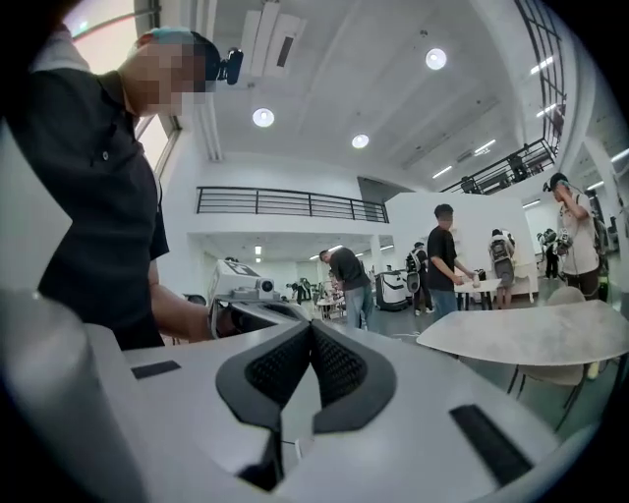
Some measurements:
- distance camera to the point at (214,182) (m): 3.45
- the point at (392,134) camera range (m): 4.12
- farther from lens, the point at (310,223) or the point at (305,151): point at (305,151)
- range to the point at (239,223) (m): 3.34
- camera depth of the point at (310,168) (m): 4.66
- straight-line distance the point at (239,223) to the point at (310,168) (m): 2.99
